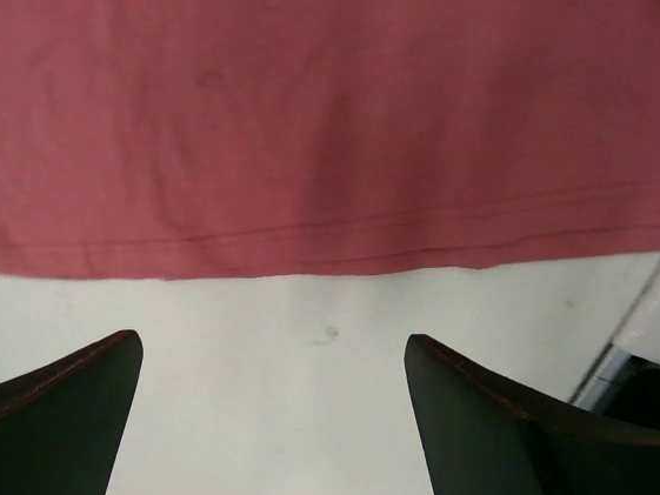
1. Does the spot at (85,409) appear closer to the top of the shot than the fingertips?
No
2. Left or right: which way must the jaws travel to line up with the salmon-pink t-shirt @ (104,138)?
Left
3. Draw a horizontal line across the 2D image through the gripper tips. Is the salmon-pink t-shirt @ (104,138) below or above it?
Above
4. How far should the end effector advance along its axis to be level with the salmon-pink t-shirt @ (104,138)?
14.9 cm
